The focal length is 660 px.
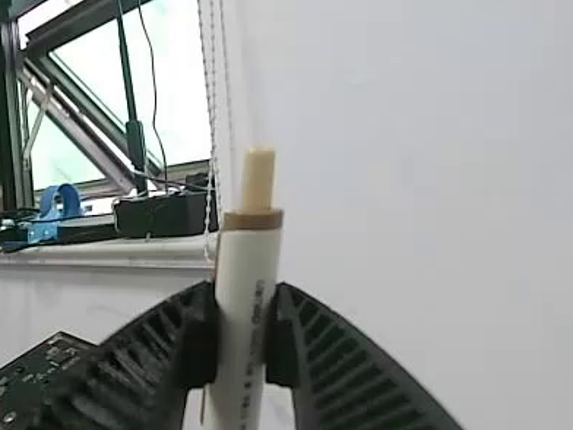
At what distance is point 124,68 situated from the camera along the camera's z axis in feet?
3.995

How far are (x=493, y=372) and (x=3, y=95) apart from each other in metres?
1.403

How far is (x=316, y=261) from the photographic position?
2.284ft

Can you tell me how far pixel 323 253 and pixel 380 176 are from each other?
0.114 metres

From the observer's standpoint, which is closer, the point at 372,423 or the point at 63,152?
the point at 372,423

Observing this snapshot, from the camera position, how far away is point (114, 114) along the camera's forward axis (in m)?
1.361

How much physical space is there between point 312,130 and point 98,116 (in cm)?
86.0

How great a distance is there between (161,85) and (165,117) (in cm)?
6.1

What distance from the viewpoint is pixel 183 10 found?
112.6 cm

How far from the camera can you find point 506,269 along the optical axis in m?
0.536

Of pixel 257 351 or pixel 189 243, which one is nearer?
pixel 257 351

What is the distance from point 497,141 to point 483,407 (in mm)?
223

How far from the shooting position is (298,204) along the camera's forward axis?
0.704 m

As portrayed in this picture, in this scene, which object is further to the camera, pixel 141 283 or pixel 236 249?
pixel 141 283

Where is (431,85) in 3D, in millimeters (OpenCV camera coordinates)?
(126, -112, 564)

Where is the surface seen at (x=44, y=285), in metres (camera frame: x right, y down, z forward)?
(-0.440, 0.128, 1.217)

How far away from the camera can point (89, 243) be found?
109.7cm

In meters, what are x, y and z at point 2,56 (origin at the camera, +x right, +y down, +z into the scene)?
(-0.689, -0.385, 1.579)

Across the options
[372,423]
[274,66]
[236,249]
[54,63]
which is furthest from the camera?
[54,63]

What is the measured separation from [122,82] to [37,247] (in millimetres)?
366

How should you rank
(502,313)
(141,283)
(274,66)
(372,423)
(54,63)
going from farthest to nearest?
(54,63), (141,283), (274,66), (502,313), (372,423)

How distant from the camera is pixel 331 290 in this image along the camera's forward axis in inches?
26.94

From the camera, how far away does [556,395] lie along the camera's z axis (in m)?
0.519
